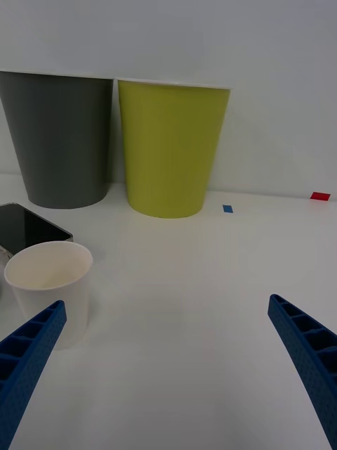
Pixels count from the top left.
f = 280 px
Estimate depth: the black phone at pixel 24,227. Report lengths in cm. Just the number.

37.8

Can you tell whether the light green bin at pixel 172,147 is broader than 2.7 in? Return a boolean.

true

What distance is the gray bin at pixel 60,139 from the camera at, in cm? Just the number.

45.0

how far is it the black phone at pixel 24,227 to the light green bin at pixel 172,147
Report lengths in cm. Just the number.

25.3

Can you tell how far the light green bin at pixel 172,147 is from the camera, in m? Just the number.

0.448

